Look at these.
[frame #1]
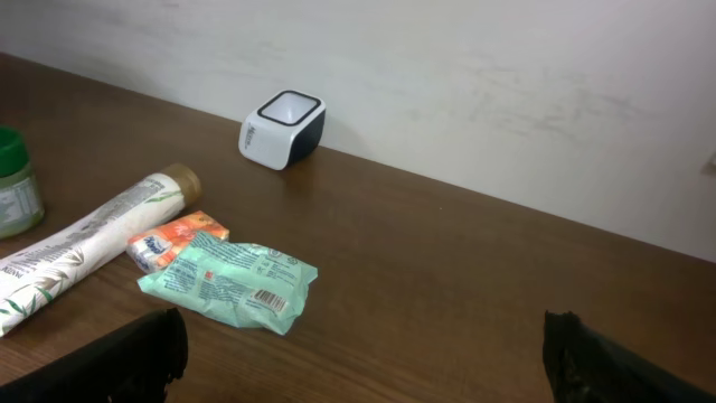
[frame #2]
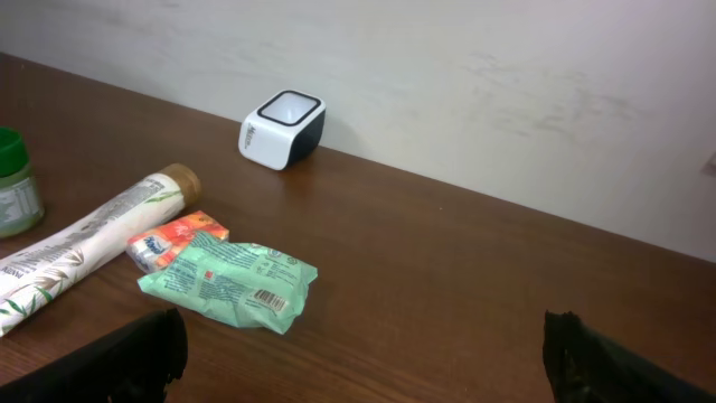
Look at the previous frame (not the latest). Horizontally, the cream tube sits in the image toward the left.
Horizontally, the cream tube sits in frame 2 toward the left.
